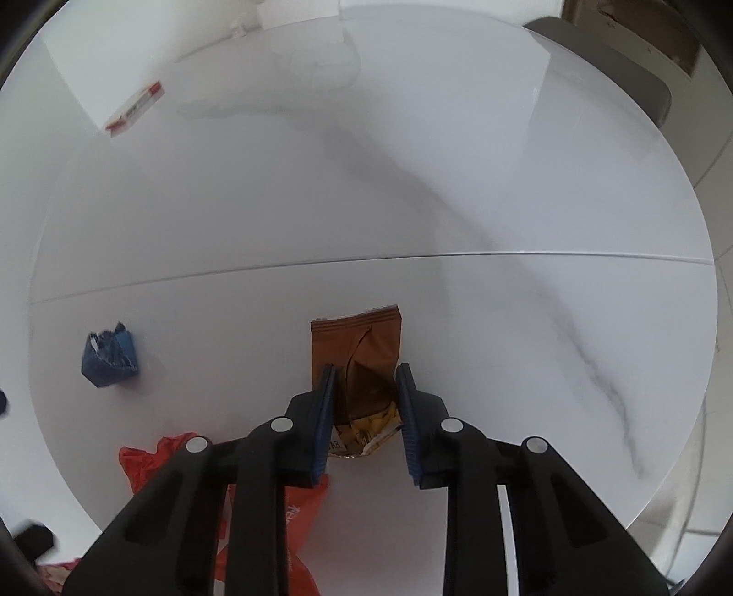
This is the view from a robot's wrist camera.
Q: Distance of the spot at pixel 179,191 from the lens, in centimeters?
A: 19.7 centimeters
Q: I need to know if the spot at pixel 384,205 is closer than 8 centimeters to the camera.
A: no
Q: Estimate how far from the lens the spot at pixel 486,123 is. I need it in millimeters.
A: 199 millimeters
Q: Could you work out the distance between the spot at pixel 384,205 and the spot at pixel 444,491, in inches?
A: 6.5 inches
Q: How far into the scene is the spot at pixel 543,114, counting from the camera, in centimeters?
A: 20.8 centimeters
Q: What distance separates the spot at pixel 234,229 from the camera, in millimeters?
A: 173 millimeters
